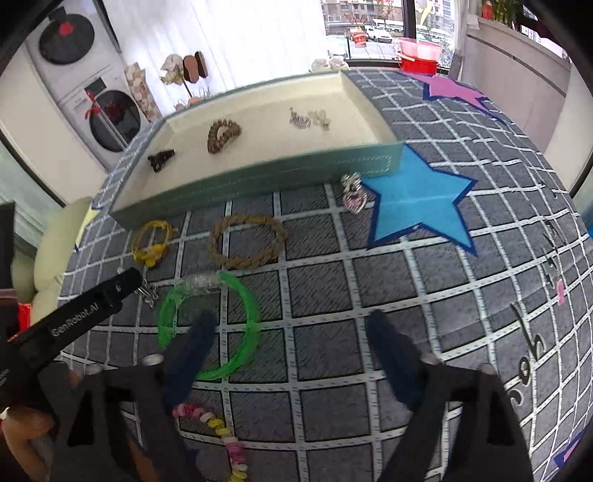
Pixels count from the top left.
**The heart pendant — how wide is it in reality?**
1.9 centimeters

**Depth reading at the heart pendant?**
16.4 centimeters

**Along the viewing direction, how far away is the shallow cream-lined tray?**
17.2 centimeters

